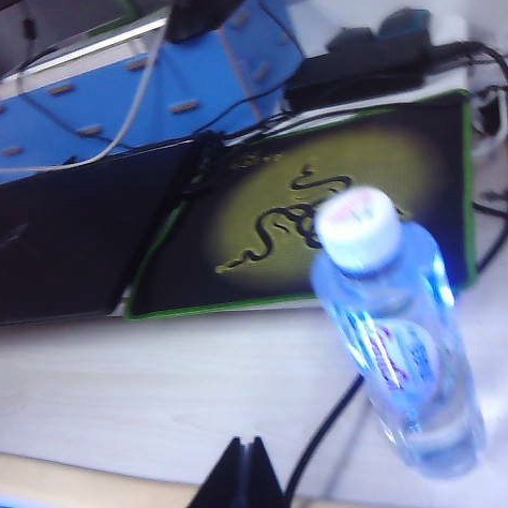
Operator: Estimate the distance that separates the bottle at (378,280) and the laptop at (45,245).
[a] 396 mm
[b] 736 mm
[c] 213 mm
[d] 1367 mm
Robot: [a]
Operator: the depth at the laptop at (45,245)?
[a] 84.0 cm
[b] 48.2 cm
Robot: [b]
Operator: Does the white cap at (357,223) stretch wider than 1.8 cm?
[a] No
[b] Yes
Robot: [b]
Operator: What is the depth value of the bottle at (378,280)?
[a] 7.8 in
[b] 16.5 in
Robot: [a]
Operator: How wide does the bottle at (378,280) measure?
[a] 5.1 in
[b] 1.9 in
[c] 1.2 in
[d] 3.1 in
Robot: [b]
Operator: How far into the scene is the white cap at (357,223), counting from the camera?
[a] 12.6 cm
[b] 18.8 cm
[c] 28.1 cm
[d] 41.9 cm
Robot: [b]
